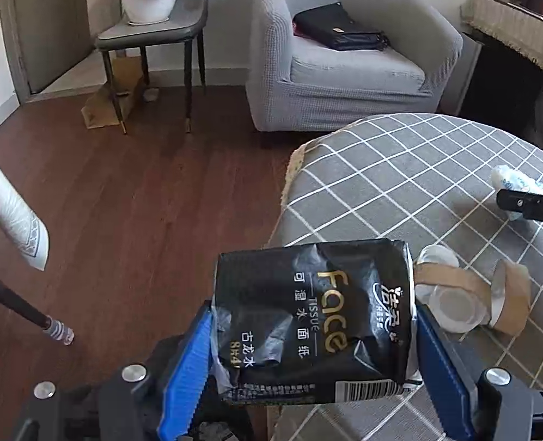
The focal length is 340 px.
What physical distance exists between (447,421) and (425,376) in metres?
0.024

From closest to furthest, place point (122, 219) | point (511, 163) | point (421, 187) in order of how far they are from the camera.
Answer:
point (421, 187), point (511, 163), point (122, 219)

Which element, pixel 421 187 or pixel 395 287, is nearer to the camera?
pixel 395 287

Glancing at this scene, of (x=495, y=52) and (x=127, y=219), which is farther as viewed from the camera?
(x=495, y=52)

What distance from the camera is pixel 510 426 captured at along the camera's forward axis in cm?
4.6

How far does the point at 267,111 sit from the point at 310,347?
3.393ft

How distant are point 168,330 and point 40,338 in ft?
1.200

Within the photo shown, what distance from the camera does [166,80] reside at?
5.196 feet

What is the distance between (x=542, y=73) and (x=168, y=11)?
5.812 feet

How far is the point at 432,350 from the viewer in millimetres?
86

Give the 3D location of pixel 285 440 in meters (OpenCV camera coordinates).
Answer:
(0.005, 0.154, 0.199)

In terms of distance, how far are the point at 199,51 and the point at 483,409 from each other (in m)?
1.628

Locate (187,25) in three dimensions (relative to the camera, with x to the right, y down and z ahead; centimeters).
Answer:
(-32.5, -69.5, 103.7)

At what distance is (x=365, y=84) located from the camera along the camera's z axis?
0.987 m

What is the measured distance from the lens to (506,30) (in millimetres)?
985

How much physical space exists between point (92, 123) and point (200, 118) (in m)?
0.528

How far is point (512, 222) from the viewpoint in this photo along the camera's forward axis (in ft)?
0.855

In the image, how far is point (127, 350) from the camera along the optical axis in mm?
681

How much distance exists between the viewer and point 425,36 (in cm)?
96.8

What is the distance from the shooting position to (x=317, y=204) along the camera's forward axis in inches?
10.45

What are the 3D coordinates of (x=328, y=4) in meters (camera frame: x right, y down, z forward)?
(0.215, -0.930, 1.209)

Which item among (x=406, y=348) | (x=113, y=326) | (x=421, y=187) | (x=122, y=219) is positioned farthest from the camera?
(x=122, y=219)

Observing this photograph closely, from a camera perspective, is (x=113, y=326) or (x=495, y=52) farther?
(x=495, y=52)
